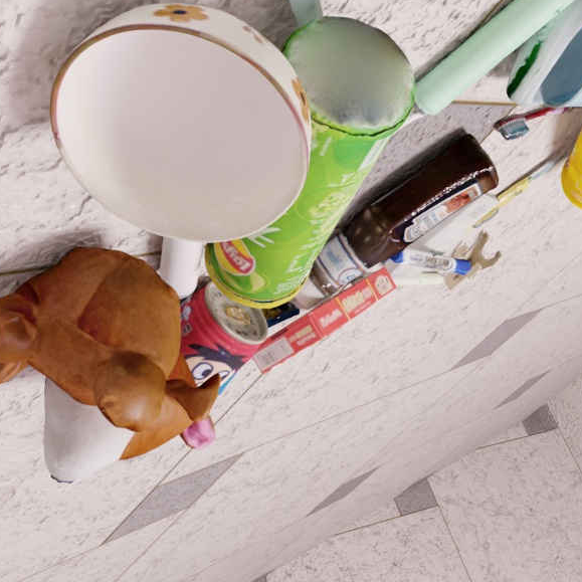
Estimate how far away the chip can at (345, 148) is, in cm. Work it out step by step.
Edges: (369, 24), (259, 308)
True size parallel to the image plane ≈ 17.6 cm
Apparent size = √((369 − 259)² + (308 − 24)²) = 305 px
Focal length ≈ 920 px
Distance = focal length × true size ÷ apparent size = 920 × 17.6 ÷ 305 = 53.1 cm
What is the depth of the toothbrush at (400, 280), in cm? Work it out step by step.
Edges: (366, 275), (444, 282)
True size parallel to the image plane ≈ 8.2 cm
Apparent size = √((444 − 366)² + (282 − 275)²) = 78 px
Distance = focal length × true size ÷ apparent size = 920 × 8.2 ÷ 78 = 96.7 cm
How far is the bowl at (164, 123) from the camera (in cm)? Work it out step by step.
Edges: (50, 123), (310, 123)
True size parallel to the image plane ≈ 11.9 cm
Apparent size = 310 − 50 = 260 px
Distance = focal length × true size ÷ apparent size = 920 × 11.9 ÷ 260 = 42.1 cm
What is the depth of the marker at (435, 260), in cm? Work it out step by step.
Edges: (394, 255), (470, 270)
True size parallel to the image plane ≈ 7.3 cm
Apparent size = √((470 − 394)² + (270 − 255)²) = 77 px
Distance = focal length × true size ÷ apparent size = 920 × 7.3 ÷ 77 = 87.2 cm
